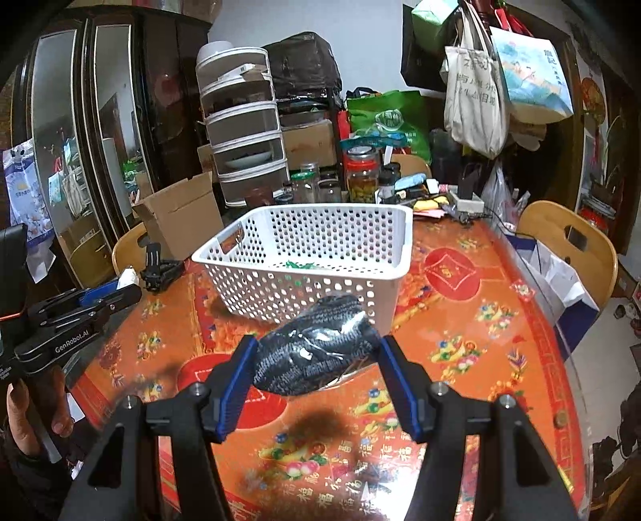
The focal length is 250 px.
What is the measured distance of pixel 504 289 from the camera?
34.8cm

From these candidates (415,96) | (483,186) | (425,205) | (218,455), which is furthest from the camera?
(415,96)

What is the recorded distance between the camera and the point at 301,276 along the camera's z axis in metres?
0.265

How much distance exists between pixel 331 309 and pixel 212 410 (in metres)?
0.078

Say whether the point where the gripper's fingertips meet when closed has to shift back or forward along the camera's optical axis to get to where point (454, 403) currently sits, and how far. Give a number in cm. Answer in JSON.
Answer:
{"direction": "back", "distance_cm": 6.8}

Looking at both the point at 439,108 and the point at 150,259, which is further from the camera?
the point at 439,108

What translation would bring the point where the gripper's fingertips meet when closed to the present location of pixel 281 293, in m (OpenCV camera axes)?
(-0.047, -0.012, 0.169)

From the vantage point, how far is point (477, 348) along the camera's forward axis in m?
0.272

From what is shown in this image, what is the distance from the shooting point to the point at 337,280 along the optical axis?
0.253m

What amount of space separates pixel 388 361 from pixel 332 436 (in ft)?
0.599

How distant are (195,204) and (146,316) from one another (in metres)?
0.331

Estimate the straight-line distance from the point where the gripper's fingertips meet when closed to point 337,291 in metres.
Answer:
0.138

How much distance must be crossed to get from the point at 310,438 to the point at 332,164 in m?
1.047

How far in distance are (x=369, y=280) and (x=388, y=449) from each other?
178 mm

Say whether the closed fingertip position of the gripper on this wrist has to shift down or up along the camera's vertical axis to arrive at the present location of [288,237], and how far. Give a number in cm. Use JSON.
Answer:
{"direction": "up", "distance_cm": 11.1}

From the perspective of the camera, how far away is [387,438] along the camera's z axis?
0.207 meters

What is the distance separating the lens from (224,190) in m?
0.714

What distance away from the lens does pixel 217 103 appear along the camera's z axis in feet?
1.922

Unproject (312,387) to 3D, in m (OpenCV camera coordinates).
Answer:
(-0.003, 0.055, 0.111)

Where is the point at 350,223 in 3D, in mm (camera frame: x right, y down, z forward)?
(56, -89, 429)

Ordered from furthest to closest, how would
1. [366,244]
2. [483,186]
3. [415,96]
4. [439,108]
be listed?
[439,108] > [415,96] > [483,186] > [366,244]

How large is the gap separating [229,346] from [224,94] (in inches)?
27.42

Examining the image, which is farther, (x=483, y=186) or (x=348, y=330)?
(x=483, y=186)

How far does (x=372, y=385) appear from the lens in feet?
0.868

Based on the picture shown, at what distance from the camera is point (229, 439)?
222mm

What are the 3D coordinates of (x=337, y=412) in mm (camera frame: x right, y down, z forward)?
(20, 154, 243)

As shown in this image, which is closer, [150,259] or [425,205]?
[150,259]
